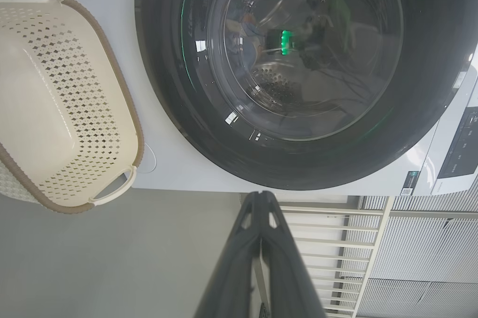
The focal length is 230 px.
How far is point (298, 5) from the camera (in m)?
0.351
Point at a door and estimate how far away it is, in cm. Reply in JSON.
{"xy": [295, 157], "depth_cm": 41.9}
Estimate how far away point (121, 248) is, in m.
0.567
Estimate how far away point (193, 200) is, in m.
0.942
